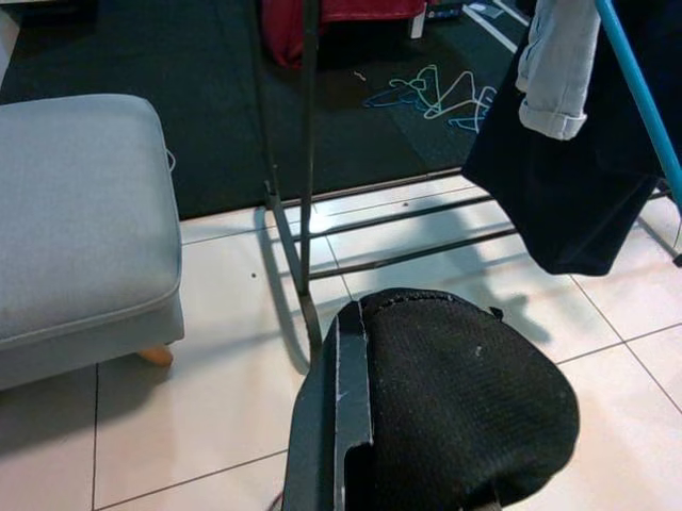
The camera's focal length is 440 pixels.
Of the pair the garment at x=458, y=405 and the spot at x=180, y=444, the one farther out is the spot at x=180, y=444.
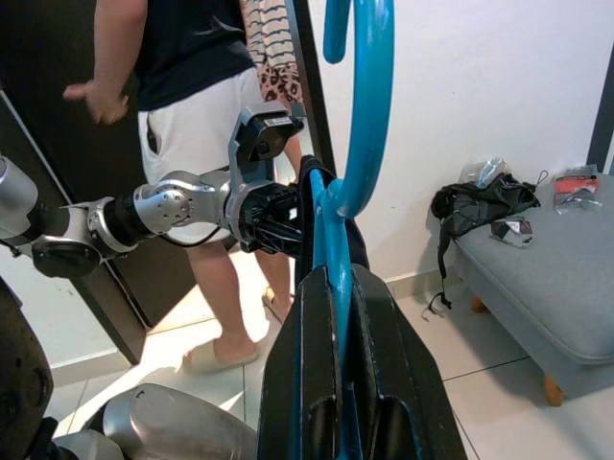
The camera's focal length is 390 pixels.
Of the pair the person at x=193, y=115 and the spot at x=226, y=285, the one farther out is the spot at x=226, y=285.
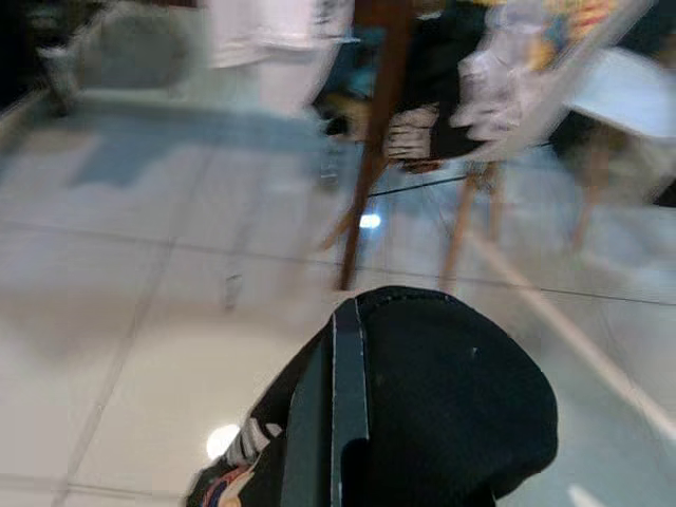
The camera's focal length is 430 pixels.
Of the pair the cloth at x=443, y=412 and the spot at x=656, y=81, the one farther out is the spot at x=656, y=81.
